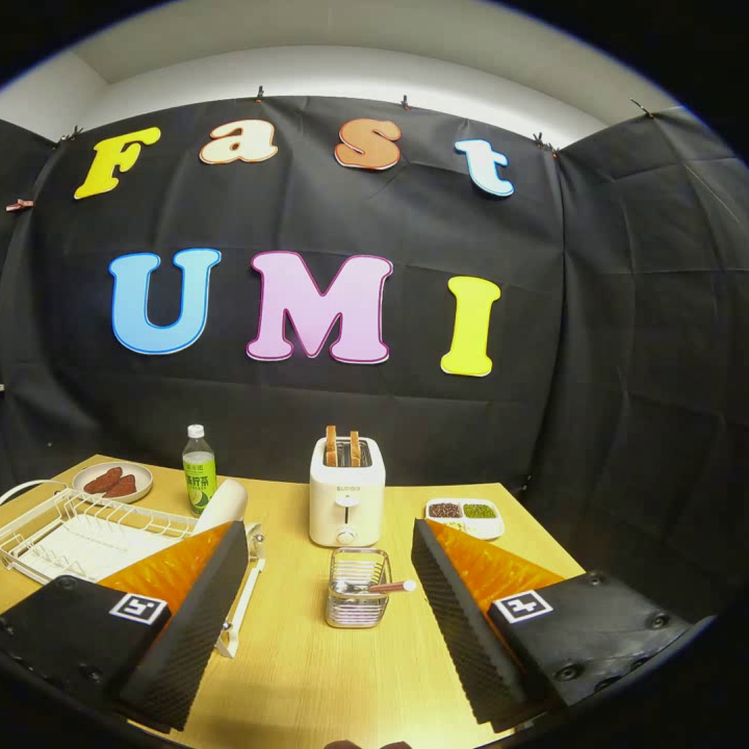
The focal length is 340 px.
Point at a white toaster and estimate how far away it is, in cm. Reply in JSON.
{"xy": [343, 485], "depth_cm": 48.6}
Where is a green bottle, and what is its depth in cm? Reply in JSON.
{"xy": [200, 461], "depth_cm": 55.3}
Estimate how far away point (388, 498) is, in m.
0.706
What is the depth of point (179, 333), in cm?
76.7
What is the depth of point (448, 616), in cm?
8.1
